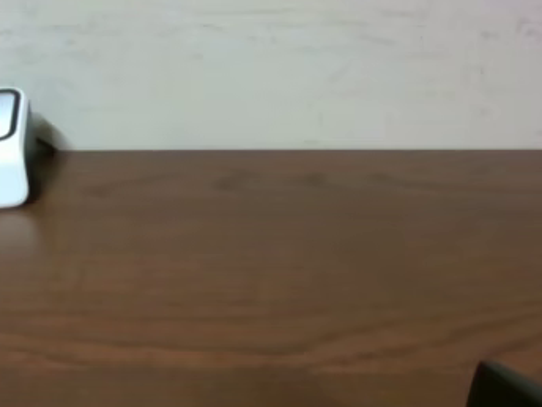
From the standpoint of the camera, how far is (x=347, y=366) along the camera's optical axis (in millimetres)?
316

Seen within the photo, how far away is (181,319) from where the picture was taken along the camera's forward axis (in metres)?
0.344

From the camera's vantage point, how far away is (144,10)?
51.9 centimetres

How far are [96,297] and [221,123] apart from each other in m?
0.285

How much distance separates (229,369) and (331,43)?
37.2 centimetres

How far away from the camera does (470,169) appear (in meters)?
0.574

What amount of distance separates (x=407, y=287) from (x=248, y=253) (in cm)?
12.3

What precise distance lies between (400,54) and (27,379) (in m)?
0.472

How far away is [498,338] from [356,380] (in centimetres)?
10.4

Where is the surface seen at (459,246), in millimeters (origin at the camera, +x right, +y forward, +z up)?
(151, 439, -36)

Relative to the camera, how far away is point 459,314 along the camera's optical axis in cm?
36.4

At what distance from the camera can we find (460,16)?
551mm

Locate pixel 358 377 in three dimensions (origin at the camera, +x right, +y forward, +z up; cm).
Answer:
(5.1, 30.8, -10.3)

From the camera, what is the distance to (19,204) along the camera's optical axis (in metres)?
0.471

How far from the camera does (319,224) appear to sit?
460 mm

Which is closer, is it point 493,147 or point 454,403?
point 454,403

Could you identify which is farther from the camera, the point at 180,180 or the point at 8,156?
the point at 180,180

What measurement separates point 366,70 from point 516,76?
0.516ft

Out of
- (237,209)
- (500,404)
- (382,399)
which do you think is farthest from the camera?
(237,209)

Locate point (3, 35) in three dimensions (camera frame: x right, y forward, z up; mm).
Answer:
(-284, 518, 180)

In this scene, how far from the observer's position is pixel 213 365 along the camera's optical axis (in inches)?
12.17

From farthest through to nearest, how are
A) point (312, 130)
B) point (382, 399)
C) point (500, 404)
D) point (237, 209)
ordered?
1. point (312, 130)
2. point (237, 209)
3. point (382, 399)
4. point (500, 404)

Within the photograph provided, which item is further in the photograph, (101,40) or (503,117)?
(503,117)
